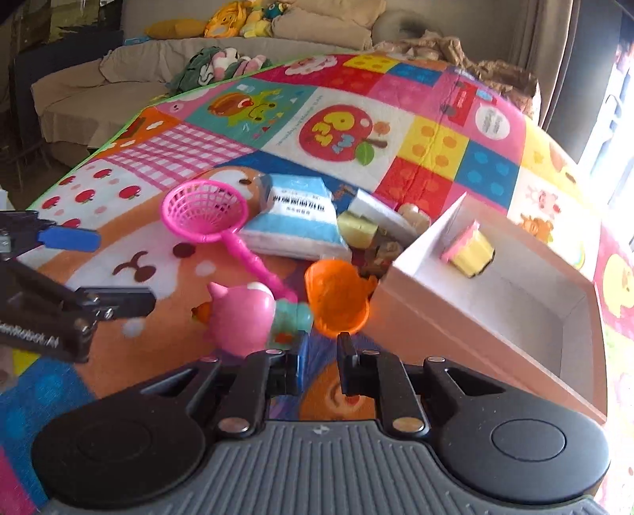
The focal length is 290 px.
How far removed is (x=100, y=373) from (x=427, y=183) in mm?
459

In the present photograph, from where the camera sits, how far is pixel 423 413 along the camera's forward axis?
61mm

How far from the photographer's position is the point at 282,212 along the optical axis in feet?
0.82

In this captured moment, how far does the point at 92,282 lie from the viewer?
20.4 centimetres

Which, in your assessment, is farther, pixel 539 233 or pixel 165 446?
pixel 539 233

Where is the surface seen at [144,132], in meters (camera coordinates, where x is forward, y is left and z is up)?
(0.457, 0.346, 0.271)

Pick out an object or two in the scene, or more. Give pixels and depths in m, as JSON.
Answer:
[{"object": "pink strainer", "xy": [204, 210], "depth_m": 0.274}, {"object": "play mat", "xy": [357, 119], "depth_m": 0.463}, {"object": "orange cup", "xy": [337, 297], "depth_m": 0.218}, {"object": "cardboard box", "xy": [495, 317], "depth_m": 0.261}]

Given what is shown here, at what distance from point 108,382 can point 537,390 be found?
28.0cm

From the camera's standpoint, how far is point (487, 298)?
279 millimetres

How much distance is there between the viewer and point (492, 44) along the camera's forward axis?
800 millimetres

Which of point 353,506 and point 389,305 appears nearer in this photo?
point 353,506

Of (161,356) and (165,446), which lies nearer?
(165,446)

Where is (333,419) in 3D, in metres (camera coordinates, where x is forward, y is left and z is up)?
(0.171, -0.007, -0.095)

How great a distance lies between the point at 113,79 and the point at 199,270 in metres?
2.22

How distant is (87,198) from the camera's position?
285 millimetres

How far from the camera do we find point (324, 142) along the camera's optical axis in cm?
45.8

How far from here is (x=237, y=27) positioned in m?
1.11

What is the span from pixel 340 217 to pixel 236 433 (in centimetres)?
24.5
